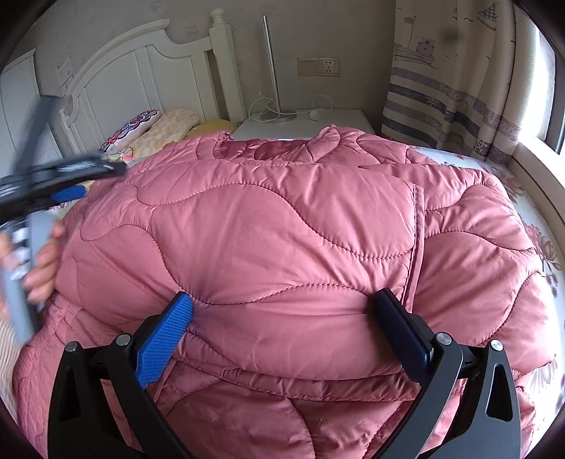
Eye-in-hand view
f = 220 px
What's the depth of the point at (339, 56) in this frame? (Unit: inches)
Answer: 25.9 in.
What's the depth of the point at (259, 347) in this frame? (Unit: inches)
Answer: 3.5 in.
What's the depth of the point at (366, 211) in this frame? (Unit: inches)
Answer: 4.4 in.
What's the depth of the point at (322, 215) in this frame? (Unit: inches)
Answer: 4.4 in.
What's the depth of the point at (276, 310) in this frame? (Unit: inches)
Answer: 3.8 in.
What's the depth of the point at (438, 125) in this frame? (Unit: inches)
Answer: 17.6 in.
